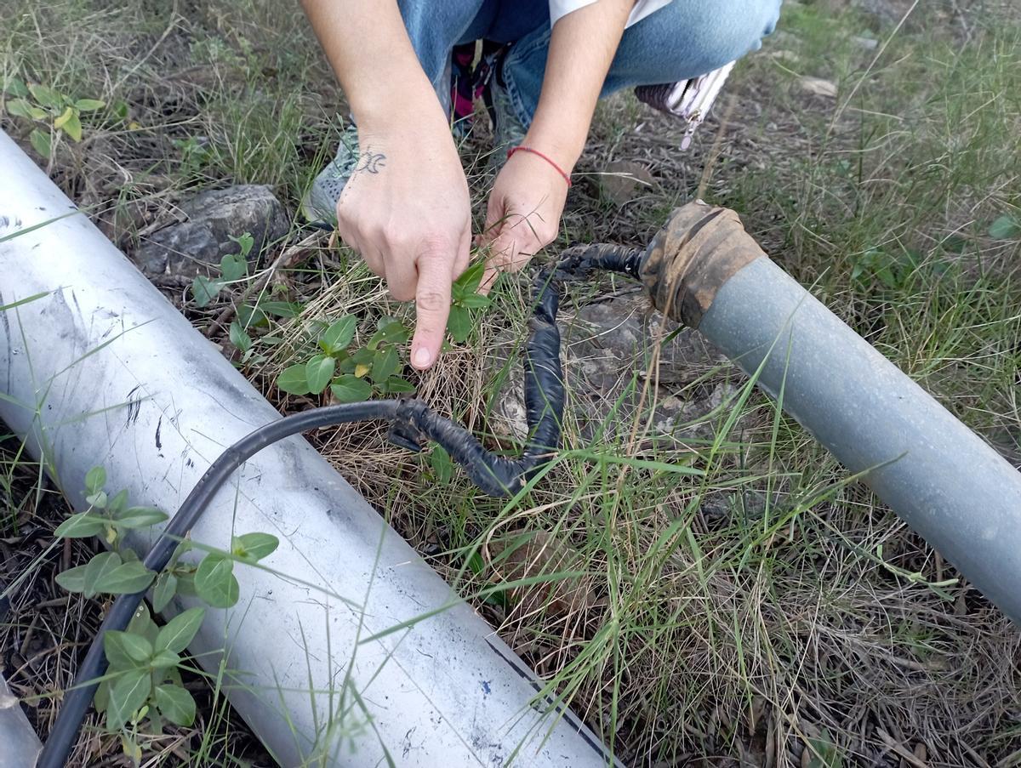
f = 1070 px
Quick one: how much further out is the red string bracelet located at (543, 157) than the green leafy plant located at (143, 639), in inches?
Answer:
7.5 inches, approximately.
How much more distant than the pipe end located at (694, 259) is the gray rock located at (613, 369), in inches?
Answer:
6.9 inches.
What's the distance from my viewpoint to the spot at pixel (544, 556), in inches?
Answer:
It's 30.2 inches away.
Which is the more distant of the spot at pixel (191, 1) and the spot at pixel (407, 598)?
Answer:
The spot at pixel (191, 1), it's more distant.
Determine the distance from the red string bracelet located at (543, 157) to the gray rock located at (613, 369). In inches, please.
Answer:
Somewhere around 7.4 inches.
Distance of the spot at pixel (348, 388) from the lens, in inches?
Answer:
Its depth is about 29.4 inches.
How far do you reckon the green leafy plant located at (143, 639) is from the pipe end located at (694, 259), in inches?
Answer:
Somewhere around 16.6 inches.
